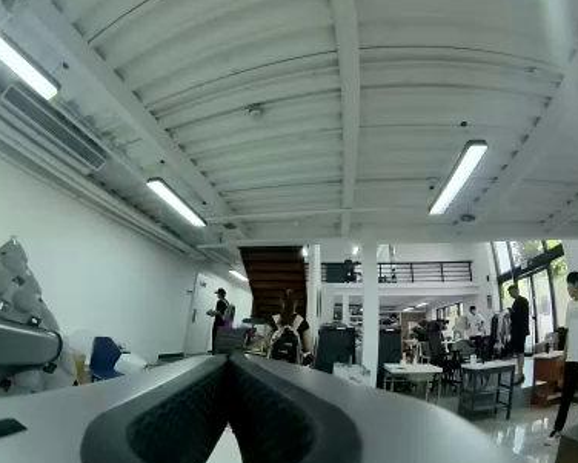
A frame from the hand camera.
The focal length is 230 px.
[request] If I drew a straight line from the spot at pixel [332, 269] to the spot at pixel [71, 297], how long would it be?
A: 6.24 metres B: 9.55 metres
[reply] A
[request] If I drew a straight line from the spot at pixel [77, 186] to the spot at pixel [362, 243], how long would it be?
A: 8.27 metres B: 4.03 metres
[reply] B
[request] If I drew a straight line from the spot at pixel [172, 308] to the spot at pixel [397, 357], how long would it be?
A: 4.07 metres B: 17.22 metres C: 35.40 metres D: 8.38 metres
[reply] A
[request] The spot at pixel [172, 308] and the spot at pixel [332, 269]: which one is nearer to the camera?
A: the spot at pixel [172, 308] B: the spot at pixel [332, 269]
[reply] A
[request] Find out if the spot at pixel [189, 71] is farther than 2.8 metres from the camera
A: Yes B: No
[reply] B
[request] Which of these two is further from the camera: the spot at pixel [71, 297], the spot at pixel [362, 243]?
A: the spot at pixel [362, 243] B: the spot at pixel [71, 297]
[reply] A
